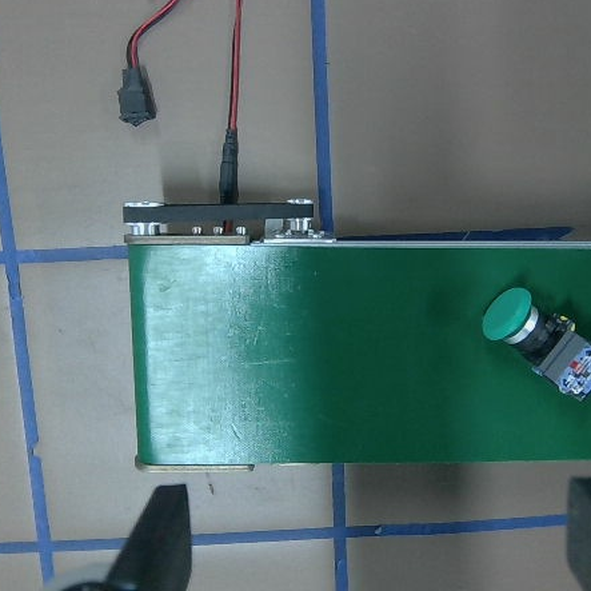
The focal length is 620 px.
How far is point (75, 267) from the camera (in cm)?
47.0
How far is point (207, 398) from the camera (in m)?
0.411
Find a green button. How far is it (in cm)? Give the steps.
Location: (506, 314)
Edge pixels: (485, 336), (529, 293)
Span in pixels = √((529 − 485)² + (336 − 293)²) = 62 px
Actual span ≈ 3.9 cm
Depth = focal length × actual span / span in pixels = 620 × 3.9 / 62 = 39.0 cm
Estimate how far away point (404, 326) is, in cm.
40.7
